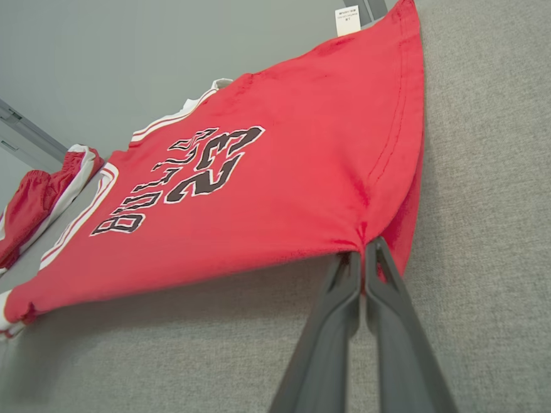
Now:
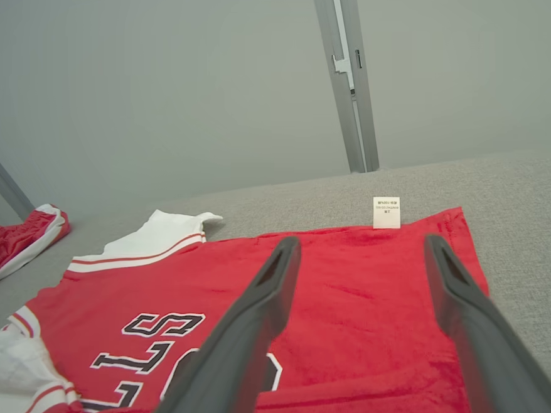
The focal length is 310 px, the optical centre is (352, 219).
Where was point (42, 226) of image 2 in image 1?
[77, 163]
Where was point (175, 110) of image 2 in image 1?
[161, 20]
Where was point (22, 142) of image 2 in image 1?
[45, 100]
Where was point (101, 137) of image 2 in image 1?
[108, 73]
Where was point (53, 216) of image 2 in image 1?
[83, 153]
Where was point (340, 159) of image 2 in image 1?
hidden
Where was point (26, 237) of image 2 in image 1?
[67, 175]
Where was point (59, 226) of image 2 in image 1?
[91, 161]
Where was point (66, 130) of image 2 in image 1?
[75, 75]
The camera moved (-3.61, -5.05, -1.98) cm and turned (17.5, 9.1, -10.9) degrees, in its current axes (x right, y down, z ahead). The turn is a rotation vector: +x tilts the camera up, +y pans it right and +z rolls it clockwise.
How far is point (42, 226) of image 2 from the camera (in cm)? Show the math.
Same point in image 1: (77, 163)
Lens distortion: too large to triangulate
Estimated depth ≈ 44.8 cm
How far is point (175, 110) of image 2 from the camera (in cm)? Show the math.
Same point in image 1: (161, 20)
Lens distortion: too large to triangulate
Estimated depth ≈ 72.1 cm
